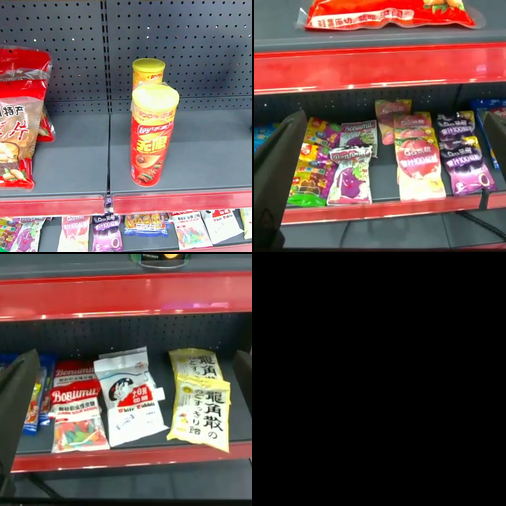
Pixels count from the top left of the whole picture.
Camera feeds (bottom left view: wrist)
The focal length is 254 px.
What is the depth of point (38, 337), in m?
0.695
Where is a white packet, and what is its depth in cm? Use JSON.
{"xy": [128, 398], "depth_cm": 61.1}
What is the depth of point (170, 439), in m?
0.575
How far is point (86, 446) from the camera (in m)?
0.566
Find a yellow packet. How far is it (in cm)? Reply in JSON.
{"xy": [201, 398], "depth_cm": 63.0}
